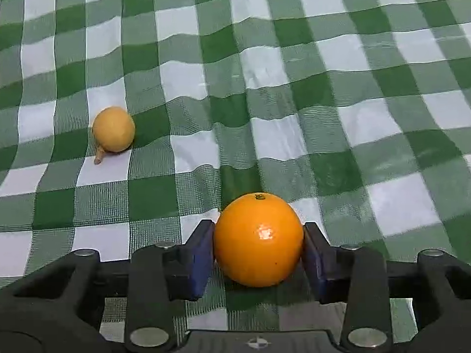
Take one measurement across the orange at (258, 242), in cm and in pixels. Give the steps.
Real size ≈ 3.5 cm
Opposite edges: (258, 192), (258, 286)
Size in pixels = 286 - 192 = 94 px
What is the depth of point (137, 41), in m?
0.261
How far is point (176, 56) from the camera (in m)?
0.257
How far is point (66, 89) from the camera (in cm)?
25.0
